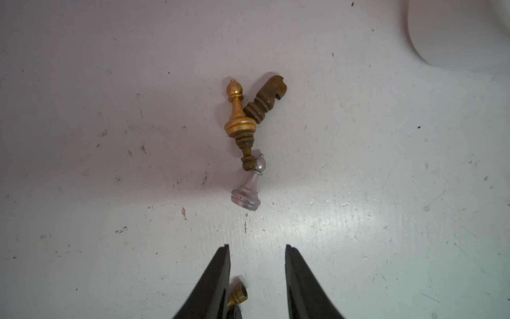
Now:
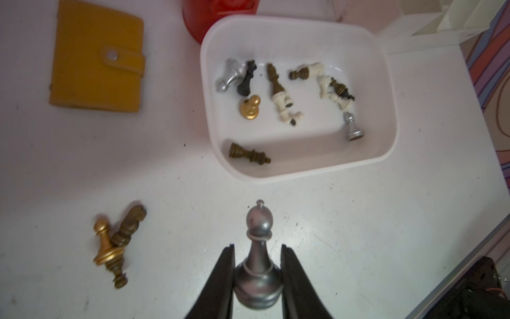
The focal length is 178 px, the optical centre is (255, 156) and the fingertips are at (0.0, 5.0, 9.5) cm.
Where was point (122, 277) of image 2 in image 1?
[251, 158]
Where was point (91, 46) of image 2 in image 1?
out of view
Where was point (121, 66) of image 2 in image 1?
out of view
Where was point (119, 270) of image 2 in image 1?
[249, 149]
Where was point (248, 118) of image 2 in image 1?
out of view
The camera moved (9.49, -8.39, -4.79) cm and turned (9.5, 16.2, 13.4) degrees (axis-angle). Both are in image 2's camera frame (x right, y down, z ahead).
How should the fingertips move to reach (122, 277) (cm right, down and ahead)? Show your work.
In image 1: (251, 158)
Lens distortion: small
Without the rotation = (251, 158) rotated by (-9.5, -16.2, -13.4) degrees = (203, 196)
Disparity in x = 203 − 122 = 81 px
Pixels from centre = 203 − 255 = -52 px
Depth = (focal length × move right − pixels from centre × move ahead) ÷ disparity = (178 × 9.49 − (-52) × (-4.79)) ÷ 81 = (1689.22 − 249.08) ÷ 81 = 1440.14 ÷ 81 = 17.8 cm
Right of the camera ≈ -13.4 cm
Down from the camera ≈ 11.3 cm
Offset = (right, down, depth) − fingertips = (-13.4, 11.3, 17.8) − (0.0, 5.0, 9.5) = (-13.4, 6.3, 8.3) cm
Would closing now pinch that exact spot? no
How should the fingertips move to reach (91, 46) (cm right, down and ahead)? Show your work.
In image 1: out of view, so can't triangulate
Depth by eye ≈ 18.6 cm
Right of the camera ≈ -17.2 cm
Down from the camera ≈ -10.8 cm
Offset = (right, down, depth) − fingertips = (-17.2, -10.8, 18.6) − (0.0, 5.0, 9.5) = (-17.2, -15.8, 9.1) cm
Would closing now pinch that exact spot? no
